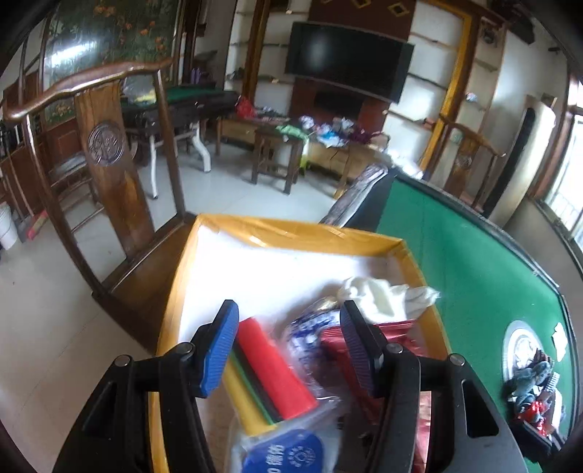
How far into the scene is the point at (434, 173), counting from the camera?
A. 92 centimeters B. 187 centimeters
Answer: B
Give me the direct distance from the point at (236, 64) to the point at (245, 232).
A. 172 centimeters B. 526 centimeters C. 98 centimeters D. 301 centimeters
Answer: D
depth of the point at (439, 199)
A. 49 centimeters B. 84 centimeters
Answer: A
